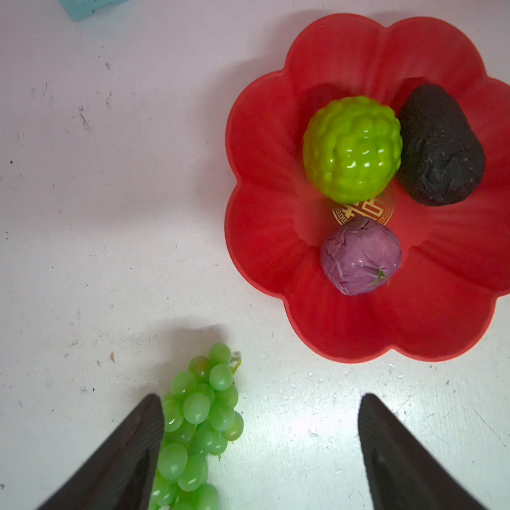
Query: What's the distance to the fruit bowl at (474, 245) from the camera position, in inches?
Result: About 9.8 in
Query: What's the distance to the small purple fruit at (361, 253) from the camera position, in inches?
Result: About 8.2 in
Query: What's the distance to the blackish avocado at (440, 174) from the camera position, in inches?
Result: About 8.6 in
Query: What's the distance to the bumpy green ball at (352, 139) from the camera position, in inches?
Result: About 8.0 in
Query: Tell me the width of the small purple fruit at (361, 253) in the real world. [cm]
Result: About 5.7 cm
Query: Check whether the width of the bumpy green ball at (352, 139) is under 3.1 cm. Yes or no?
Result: No
